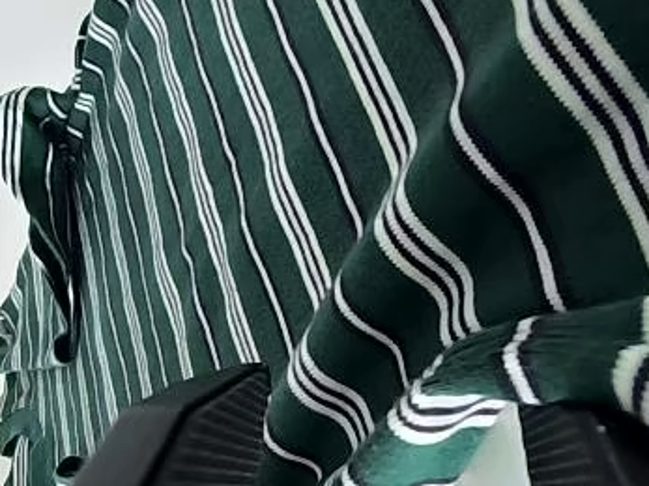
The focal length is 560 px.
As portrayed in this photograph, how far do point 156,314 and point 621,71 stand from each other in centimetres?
19.7

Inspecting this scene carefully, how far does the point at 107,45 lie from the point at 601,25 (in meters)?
0.259

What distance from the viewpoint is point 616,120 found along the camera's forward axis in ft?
0.285

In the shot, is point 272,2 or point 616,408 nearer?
point 616,408

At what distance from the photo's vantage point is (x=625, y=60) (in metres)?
0.086

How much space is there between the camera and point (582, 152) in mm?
90

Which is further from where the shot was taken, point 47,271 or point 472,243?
point 47,271

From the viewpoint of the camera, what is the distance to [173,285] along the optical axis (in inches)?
8.96

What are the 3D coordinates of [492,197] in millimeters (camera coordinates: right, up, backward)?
(30, 8, -100)

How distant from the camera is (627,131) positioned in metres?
0.086

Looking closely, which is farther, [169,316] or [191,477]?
[169,316]

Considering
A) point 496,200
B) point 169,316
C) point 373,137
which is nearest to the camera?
point 496,200

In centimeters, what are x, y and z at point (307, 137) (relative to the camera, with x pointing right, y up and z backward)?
(-0.4, 2.8, -16.6)

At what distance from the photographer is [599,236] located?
87mm

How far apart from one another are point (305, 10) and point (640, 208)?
0.116 meters

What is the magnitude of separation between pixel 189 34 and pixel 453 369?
0.597 ft

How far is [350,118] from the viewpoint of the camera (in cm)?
15.1

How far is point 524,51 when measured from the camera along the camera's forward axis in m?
0.097

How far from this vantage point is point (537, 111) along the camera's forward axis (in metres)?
0.095

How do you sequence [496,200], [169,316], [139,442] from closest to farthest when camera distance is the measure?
[139,442] → [496,200] → [169,316]

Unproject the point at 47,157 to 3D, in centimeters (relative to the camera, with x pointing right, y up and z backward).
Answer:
(-14.0, 4.0, -33.2)

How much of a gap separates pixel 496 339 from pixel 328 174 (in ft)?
0.261
